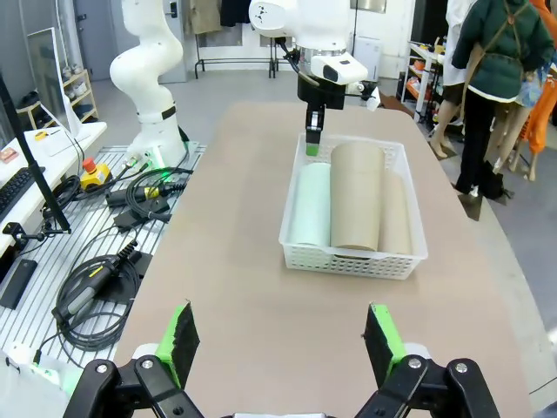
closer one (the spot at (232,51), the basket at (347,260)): the basket at (347,260)
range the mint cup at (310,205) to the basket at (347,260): 100 millimeters
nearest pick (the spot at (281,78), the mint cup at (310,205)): the mint cup at (310,205)
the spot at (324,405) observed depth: 333 millimeters
